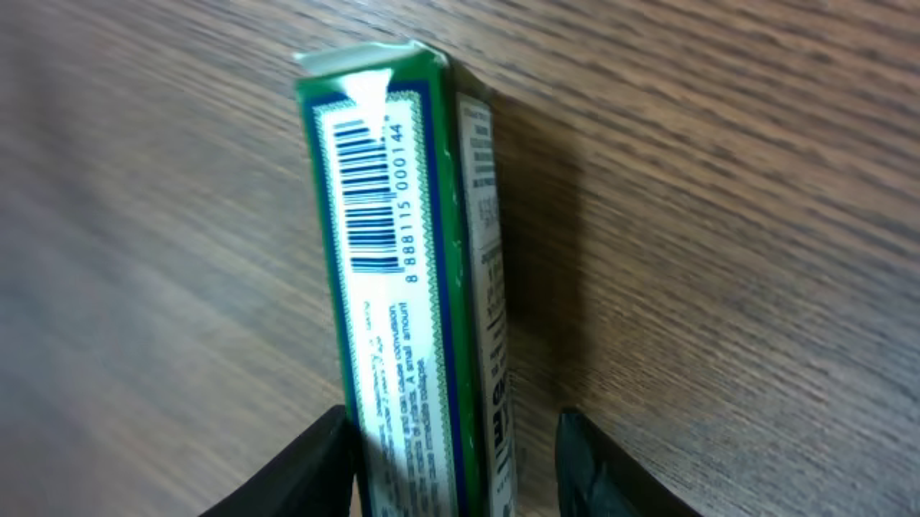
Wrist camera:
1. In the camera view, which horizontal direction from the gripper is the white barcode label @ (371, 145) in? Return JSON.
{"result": "left"}
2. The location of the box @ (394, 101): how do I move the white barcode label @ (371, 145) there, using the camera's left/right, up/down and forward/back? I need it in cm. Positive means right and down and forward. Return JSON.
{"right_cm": 0.4, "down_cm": -0.6, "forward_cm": -0.2}
